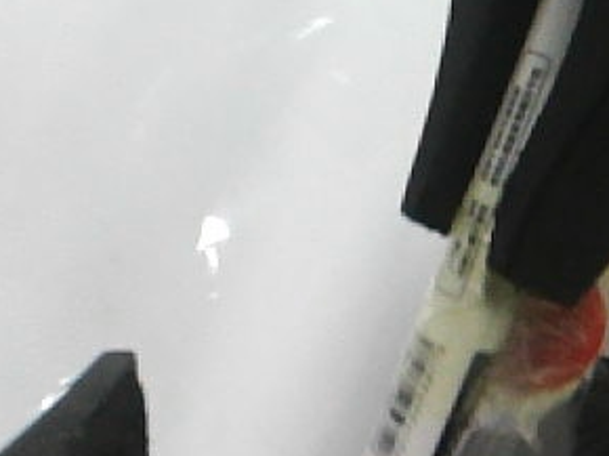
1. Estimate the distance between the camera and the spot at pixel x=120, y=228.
Roughly 0.329m.
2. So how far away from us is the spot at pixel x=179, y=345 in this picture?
It's about 0.330m away.
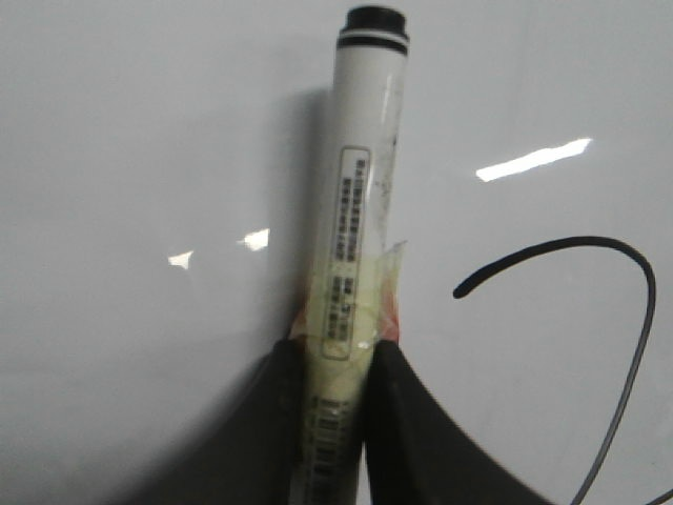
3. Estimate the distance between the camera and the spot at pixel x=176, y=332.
Roughly 0.115m.
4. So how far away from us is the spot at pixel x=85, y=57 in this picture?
It's about 0.104m away.
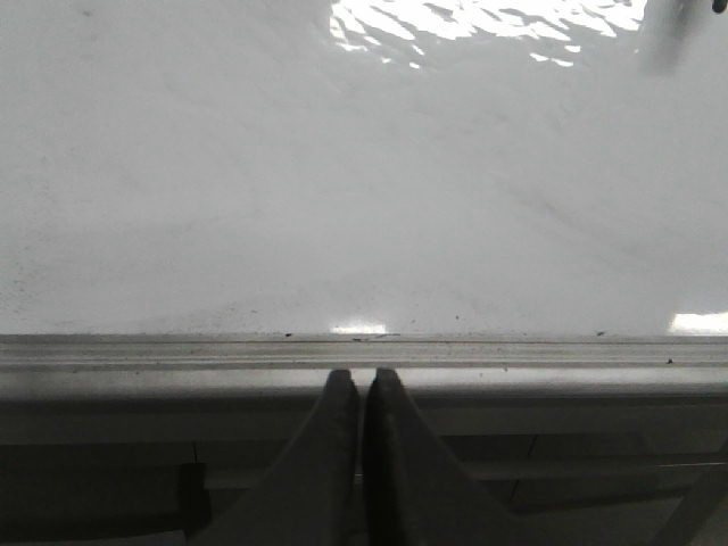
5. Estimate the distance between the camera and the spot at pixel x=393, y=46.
Roughly 0.201m.
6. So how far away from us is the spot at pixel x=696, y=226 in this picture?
It's about 0.210m away.
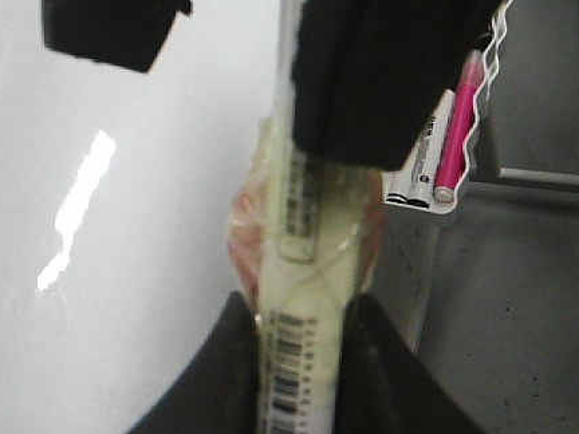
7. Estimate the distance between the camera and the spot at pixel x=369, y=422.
Roughly 0.085m.
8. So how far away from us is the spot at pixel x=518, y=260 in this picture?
It's about 1.123m away.
